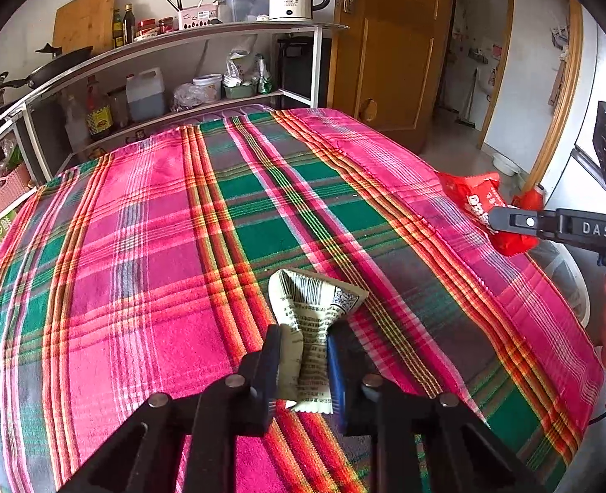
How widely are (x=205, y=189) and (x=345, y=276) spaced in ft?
0.499

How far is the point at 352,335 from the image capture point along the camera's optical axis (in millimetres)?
104

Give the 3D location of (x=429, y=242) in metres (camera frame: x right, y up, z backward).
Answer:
(0.100, 0.005, -0.185)

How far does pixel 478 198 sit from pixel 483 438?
0.581ft

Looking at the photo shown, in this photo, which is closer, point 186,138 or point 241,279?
point 241,279

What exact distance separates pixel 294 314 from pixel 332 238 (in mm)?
79

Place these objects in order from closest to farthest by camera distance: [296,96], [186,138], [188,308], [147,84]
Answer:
1. [188,308]
2. [186,138]
3. [147,84]
4. [296,96]

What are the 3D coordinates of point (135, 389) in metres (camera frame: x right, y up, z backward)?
(-0.089, -0.073, -0.097)

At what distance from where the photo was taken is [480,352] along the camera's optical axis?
4.69 inches

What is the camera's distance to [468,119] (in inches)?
105.43

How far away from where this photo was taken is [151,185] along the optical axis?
22.8 centimetres

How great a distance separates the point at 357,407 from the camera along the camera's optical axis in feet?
0.214

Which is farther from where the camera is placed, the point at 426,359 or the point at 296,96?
the point at 296,96

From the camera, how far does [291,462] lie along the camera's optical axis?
0.082m

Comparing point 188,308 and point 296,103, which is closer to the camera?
point 188,308

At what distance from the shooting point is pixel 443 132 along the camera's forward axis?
2.098 metres

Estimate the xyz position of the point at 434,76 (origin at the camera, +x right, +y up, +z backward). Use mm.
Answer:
(764, 1022, -1107)

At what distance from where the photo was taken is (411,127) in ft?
4.341

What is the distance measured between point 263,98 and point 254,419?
123.6 cm

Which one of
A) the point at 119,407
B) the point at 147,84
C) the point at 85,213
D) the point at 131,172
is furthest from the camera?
the point at 147,84

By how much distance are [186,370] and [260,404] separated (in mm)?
66

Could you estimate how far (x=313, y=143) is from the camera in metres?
0.290

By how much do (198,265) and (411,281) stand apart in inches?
5.59
